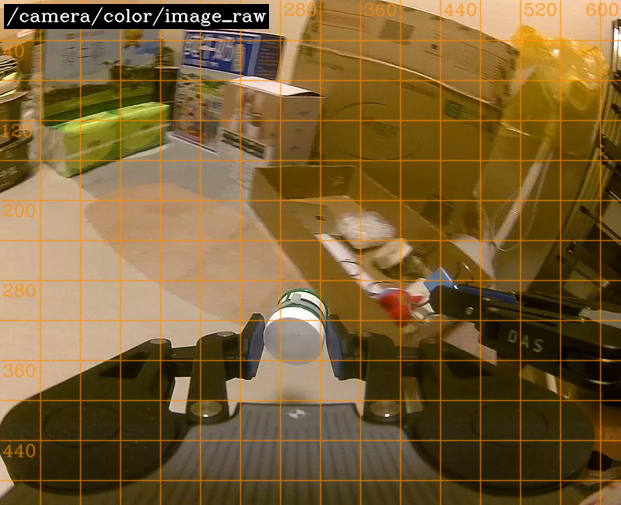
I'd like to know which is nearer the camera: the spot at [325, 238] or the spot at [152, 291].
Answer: The spot at [152, 291].
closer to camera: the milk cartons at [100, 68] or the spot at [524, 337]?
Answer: The spot at [524, 337].
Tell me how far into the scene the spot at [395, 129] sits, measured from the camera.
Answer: Approx. 49.6 cm.
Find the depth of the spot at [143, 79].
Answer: Approx. 51.9 cm.
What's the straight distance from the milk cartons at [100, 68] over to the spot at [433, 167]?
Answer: Approx. 66.8 cm.
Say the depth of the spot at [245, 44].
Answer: Approx. 47.8 cm.
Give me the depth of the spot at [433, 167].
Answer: Approx. 50.1 cm.
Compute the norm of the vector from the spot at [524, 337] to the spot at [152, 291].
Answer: Approx. 33.3 cm.
